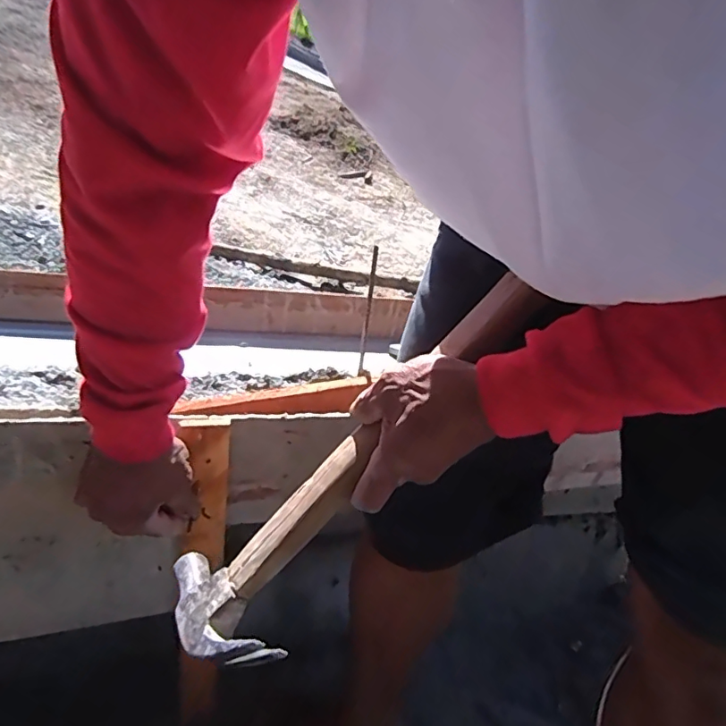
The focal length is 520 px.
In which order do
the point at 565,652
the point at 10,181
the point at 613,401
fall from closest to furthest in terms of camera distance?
the point at 613,401 < the point at 565,652 < the point at 10,181

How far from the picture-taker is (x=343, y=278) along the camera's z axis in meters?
1.951

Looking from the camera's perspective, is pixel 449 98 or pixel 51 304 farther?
pixel 51 304

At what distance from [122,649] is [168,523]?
0.347m

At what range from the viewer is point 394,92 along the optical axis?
0.225 metres

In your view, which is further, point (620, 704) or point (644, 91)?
point (620, 704)

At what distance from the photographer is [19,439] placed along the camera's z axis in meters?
0.430

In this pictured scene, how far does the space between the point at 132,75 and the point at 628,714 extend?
1.929 ft

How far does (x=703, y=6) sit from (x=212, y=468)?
464mm

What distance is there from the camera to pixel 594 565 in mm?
943

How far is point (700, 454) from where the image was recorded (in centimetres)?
43.4

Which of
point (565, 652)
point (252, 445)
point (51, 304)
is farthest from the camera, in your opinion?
point (565, 652)

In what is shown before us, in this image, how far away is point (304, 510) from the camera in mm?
358

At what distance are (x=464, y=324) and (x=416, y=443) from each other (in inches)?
4.06

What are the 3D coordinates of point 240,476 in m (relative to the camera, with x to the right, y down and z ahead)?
(-0.122, 0.113, 0.519)

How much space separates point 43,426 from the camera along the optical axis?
0.430m

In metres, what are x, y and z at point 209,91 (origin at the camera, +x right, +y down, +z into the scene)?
(-0.069, -0.122, 0.235)

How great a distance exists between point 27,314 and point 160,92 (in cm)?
57.8

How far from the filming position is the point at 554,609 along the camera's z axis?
889 mm

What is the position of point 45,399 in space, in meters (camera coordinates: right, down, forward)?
(-0.334, 0.038, 0.547)

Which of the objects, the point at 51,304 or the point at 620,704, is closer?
the point at 620,704

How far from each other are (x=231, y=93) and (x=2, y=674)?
0.734m

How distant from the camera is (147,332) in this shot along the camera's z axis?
36.1 cm
